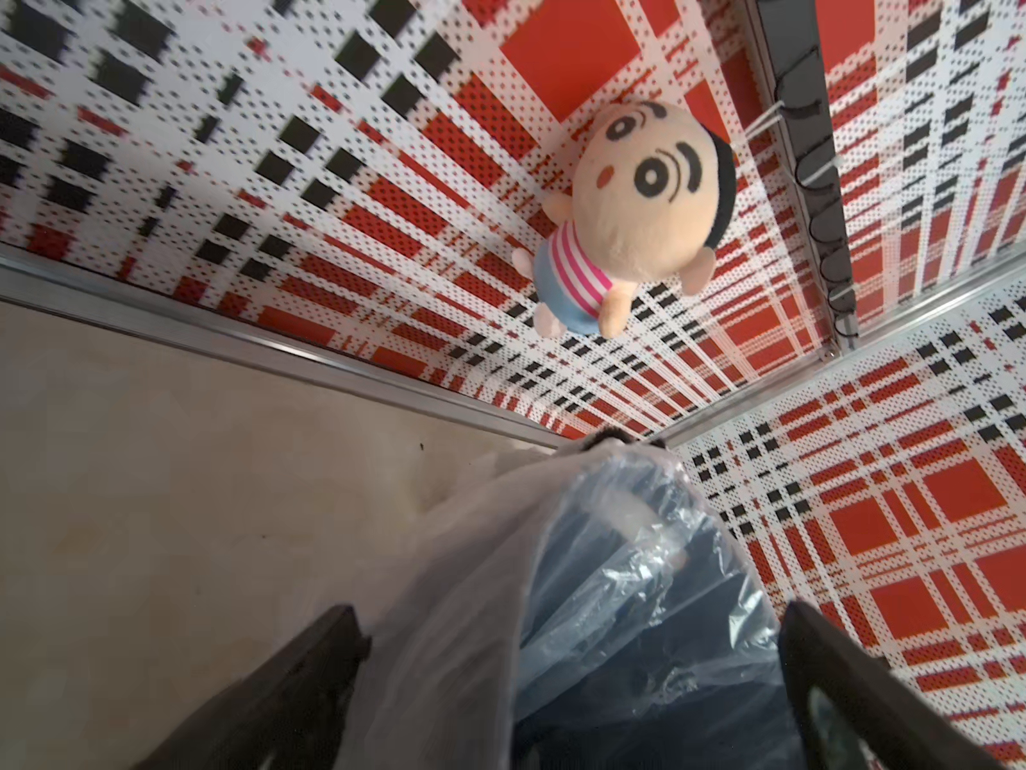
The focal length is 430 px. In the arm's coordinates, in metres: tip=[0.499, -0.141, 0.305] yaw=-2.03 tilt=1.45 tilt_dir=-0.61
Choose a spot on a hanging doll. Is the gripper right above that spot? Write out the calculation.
Hanging doll: pixel (644, 213)
Spot straight below the gripper: below the image
Gap right in the image ≈ 0.026 m
Gap up in the image ≈ 0.232 m
Image right, in the arm's axes = (cos(yaw), sin(yaw)) = (cos(-2.03), sin(-2.03)) = (-0.443, -0.896)
Image up, in the arm's axes = (-sin(yaw), cos(yaw)) = (0.896, -0.443)
Move = gap right × image right + gap up × image up = 0.026 × (-0.443, -0.896) + 0.232 × (0.896, -0.443) = (0.196, -0.126) m
New position = tip + move = (0.499, -0.141) + (0.196, -0.126) = (0.695, -0.267) m
Distance to move = √(0.196² + (-0.126)²) = 0.233 m
Lined up (within 0.02 m)? 0.233 ≥ 0.02, so no
